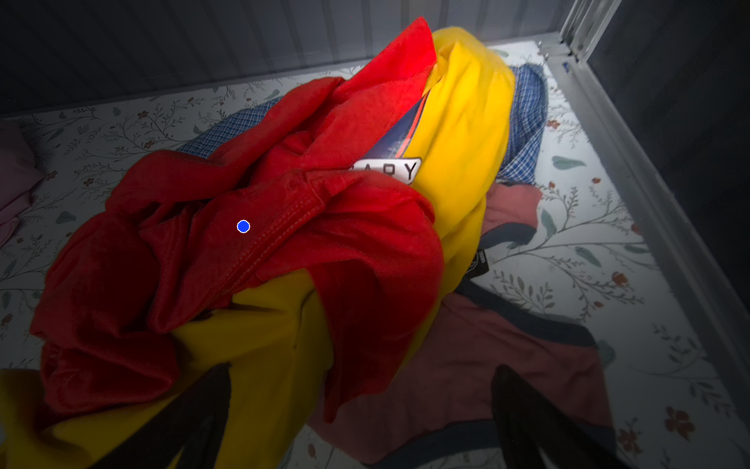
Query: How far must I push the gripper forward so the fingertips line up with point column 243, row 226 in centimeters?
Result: 8.8
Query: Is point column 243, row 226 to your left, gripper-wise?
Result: Yep
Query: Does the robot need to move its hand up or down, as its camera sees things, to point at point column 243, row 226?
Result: up
